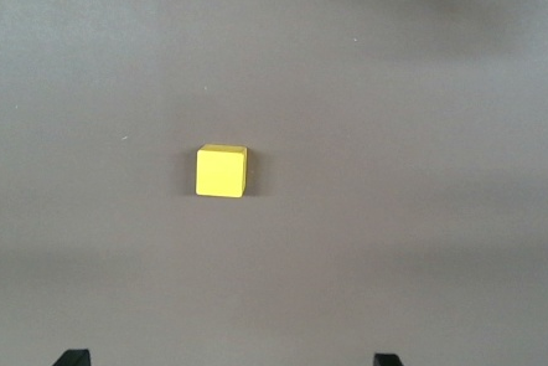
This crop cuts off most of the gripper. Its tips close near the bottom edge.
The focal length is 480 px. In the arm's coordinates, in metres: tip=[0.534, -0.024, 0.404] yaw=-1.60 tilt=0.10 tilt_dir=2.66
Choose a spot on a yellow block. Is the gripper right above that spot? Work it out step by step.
Yellow block: at (220, 163)
Going straight down, the gripper lands at: (270, 170)
Error right in the picture ~ -0.053 m
Error up in the picture ~ 0.016 m
Picture right, in the arm's axes = (cos(yaw), sin(yaw)) = (cos(-1.60), sin(-1.60)) = (-0.029, -1.000)
Picture up, in the arm's axes = (-sin(yaw), cos(yaw)) = (1.000, -0.029)
Move = error right * picture right + error up * picture up = -0.053 * (-0.029, -1.000) + 0.016 * (1.000, -0.029) = (0.018, 0.053) m
New position = tip + move = (0.534, -0.024) + (0.018, 0.053) = (0.552, 0.029) m
Distance to move = sqrt(0.018**2 + 0.053**2) = 0.056 m
Lined up (within 0.02 m)? 0.056 >= 0.02, so no
